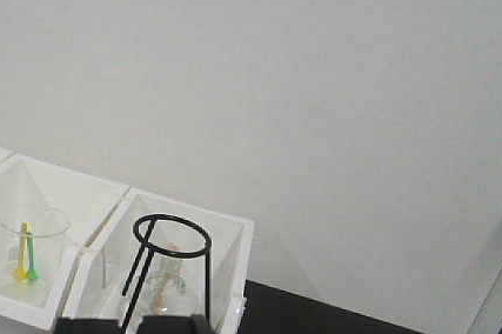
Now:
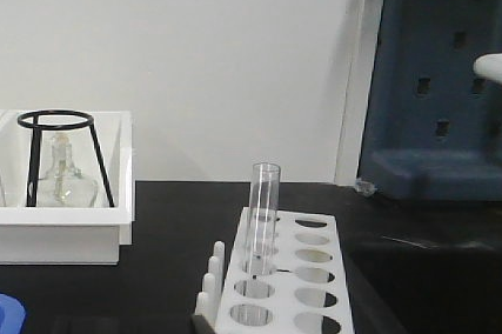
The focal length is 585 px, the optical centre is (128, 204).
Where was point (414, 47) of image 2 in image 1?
out of view
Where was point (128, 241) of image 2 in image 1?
out of view
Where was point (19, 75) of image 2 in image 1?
[151, 148]
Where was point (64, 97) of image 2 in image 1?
[188, 182]
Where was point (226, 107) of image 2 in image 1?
[361, 236]
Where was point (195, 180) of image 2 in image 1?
[305, 296]
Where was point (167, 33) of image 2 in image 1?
[318, 146]
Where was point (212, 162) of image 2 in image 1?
[329, 284]
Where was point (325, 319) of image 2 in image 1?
out of view
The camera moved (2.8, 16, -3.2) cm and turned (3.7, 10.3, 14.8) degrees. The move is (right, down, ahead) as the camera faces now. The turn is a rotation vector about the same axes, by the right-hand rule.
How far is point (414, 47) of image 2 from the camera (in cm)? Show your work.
Same point in image 1: out of view, so can't triangulate
Depth by eye ~ 73.3 cm
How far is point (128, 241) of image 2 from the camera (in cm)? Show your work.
Same point in image 1: out of view, so can't triangulate
Depth by eye ~ 61.3 cm
